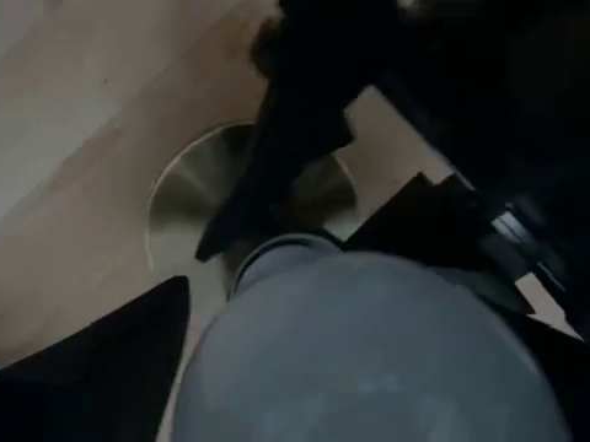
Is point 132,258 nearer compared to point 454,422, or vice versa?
point 454,422

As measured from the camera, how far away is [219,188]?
0.596 ft

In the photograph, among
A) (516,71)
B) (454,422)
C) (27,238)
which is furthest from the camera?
(27,238)

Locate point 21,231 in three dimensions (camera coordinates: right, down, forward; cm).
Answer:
(-11.9, 0.4, 16.4)

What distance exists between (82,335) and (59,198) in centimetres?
11.9

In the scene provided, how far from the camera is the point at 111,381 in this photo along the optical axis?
0.063 m

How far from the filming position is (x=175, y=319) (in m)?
0.091

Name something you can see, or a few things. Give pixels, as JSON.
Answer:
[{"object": "frosted dome", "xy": [359, 367]}]

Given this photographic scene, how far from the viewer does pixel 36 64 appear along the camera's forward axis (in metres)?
0.150

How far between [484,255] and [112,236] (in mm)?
148

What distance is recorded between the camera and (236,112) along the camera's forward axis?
6.92 inches

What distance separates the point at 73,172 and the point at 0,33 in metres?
0.058

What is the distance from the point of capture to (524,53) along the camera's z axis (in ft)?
0.291

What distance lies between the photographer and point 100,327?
0.238ft

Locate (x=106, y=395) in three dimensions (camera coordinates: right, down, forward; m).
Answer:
(-0.030, 0.028, 0.061)

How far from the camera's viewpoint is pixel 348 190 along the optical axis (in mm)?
197

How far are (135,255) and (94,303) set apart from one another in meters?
0.031
